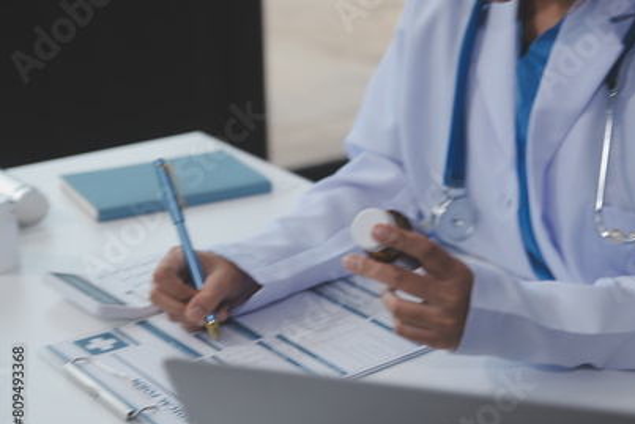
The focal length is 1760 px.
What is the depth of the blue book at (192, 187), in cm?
177.8
